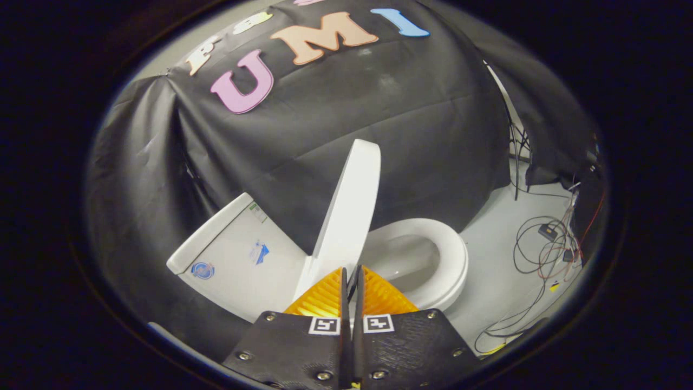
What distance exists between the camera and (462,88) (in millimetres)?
418

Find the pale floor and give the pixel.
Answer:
(498,287)

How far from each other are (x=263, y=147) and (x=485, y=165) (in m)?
0.882

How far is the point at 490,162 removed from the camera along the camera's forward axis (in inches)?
22.34

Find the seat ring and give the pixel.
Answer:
(452, 254)

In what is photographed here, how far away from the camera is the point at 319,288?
0.343 feet

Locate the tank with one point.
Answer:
[233,254]

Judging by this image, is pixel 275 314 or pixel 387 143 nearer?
pixel 275 314

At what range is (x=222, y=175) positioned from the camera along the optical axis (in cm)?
58.7

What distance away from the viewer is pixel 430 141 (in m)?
0.523

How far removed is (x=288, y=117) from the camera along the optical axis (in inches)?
20.21

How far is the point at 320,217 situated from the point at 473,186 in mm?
644

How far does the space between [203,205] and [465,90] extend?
1137 mm

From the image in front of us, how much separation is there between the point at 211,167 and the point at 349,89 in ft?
2.094

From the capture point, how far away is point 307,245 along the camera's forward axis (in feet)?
2.512

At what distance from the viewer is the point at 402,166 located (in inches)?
22.70

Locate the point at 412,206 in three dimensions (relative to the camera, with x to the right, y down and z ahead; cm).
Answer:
(23.6, 2.0, 65.3)

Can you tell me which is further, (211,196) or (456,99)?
(211,196)

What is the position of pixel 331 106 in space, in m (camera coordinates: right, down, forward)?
(-0.065, -0.350, 0.492)

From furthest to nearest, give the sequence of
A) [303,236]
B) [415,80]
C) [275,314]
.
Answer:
[303,236], [415,80], [275,314]
